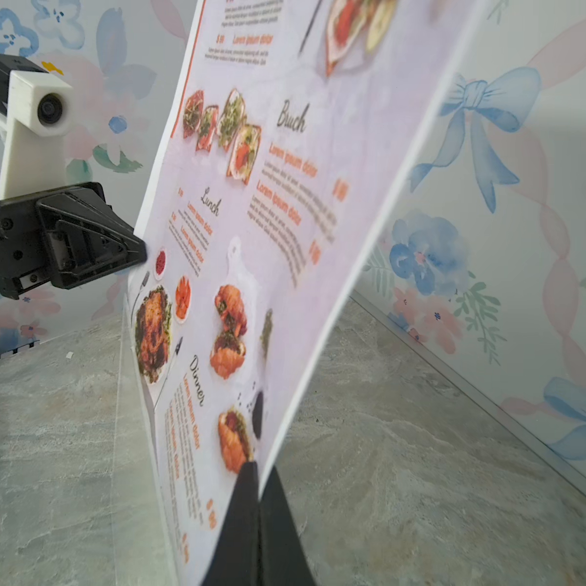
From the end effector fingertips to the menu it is 11 cm.
